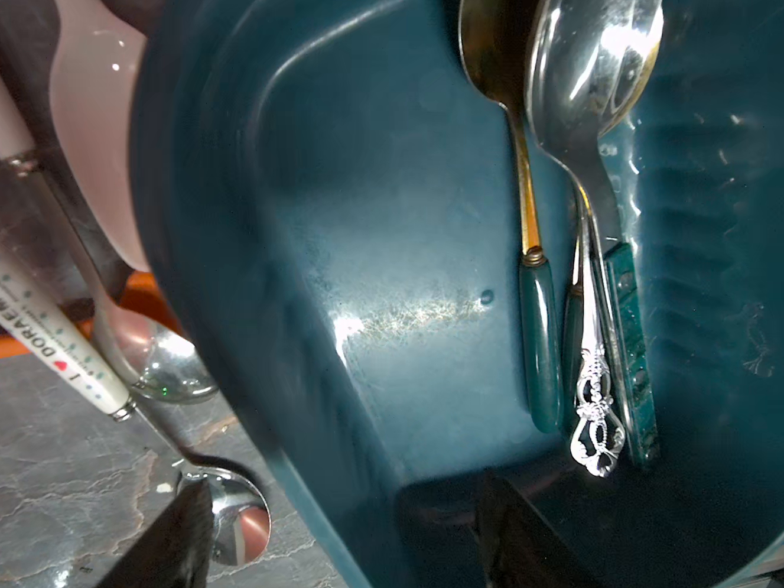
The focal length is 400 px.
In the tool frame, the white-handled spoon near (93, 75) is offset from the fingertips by 6.7 cm left, 8.4 cm up and 5.3 cm forward.
